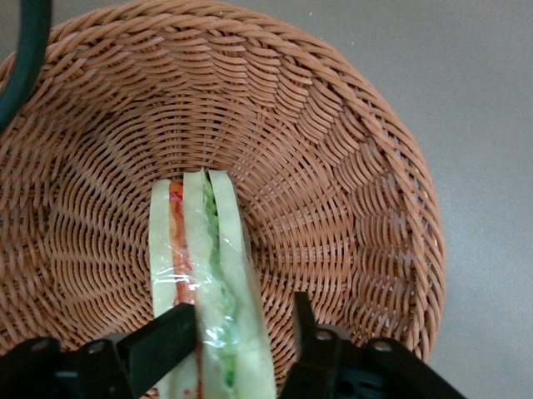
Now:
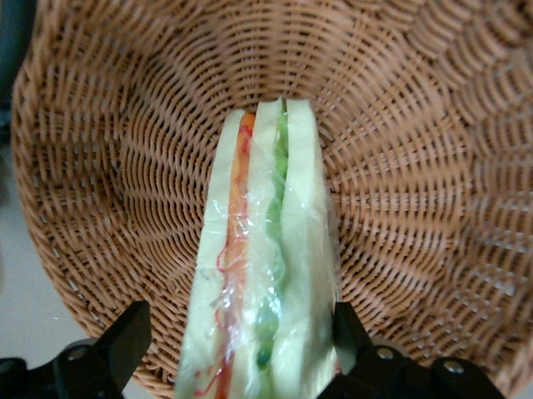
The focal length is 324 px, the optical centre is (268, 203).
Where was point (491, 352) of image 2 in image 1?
hidden
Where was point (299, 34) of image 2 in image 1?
[213, 122]
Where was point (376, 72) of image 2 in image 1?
[276, 152]
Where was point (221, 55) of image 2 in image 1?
[149, 135]
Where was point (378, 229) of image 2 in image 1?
[286, 278]
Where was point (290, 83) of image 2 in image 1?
[207, 160]
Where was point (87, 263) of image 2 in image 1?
[5, 330]
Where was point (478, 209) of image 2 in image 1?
[361, 258]
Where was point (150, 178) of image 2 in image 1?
[79, 241]
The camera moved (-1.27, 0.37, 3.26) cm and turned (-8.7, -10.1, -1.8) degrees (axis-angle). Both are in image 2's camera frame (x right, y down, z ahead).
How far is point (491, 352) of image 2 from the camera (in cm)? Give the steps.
Same point in image 1: hidden, so can't triangulate
Depth: about 15.0 cm
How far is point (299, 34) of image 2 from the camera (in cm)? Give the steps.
Same point in image 1: (213, 122)
Lens distortion: small
With the camera's turn undone = (213, 122) rotated by (8.7, 10.1, 1.8) degrees = (273, 68)
Shift in y = 68 - 34 = 34 px
Pixels from centre = 68 - 203 = -135 px
Depth = (focal length * move down - pixels from centre * move ahead) / shift = (324 * 0.37 - (-135) * 3.26) / 34 = (119.88 - (-440.1)) / 34 = 559.98 / 34 = 16.5 cm
